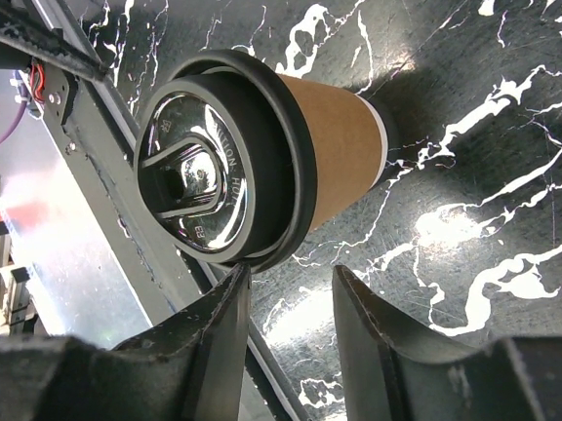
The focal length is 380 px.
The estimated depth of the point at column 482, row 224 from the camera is 180 mm.
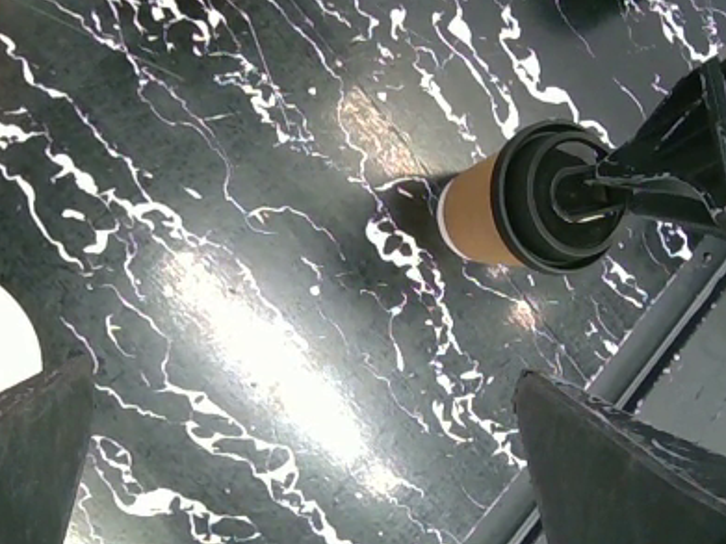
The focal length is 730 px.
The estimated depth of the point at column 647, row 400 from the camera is 560 mm.
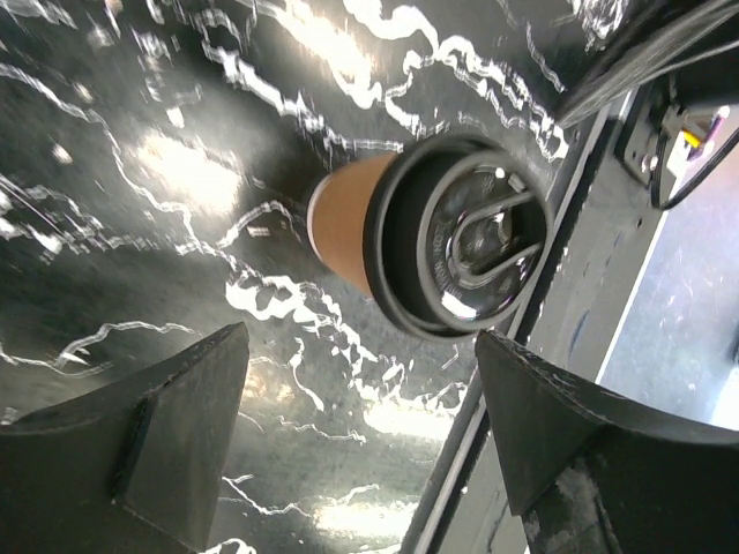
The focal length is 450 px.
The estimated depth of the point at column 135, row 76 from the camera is 193 mm.
